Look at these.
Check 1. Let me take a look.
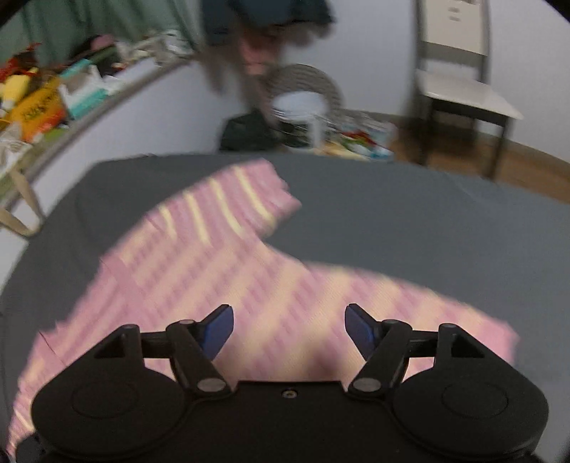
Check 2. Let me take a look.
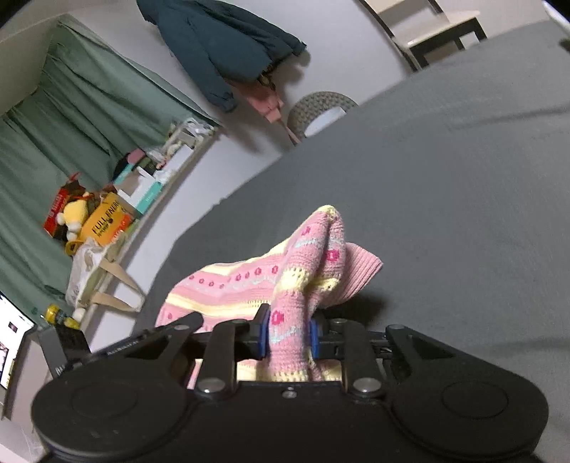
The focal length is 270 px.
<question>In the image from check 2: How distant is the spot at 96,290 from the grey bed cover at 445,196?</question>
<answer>87.1 cm</answer>
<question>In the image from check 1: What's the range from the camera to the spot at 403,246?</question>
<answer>Roughly 29.7 cm from the viewpoint.</answer>
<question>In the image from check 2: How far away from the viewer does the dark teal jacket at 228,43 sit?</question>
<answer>About 95.3 cm.</answer>
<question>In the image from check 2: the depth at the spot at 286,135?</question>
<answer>It's roughly 164.0 cm from the lens.</answer>
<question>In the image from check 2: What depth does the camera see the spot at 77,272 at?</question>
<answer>The spot at 77,272 sits about 77.0 cm away.</answer>
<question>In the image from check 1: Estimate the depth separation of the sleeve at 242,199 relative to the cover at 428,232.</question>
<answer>8.3 cm, approximately.</answer>
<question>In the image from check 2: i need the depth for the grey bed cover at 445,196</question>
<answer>Somewhere near 20.9 cm.</answer>
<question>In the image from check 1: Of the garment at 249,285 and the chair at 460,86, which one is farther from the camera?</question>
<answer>The chair is the farther one.</answer>
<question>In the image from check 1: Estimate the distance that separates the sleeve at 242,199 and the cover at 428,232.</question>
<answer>Approximately 26.3 cm.</answer>
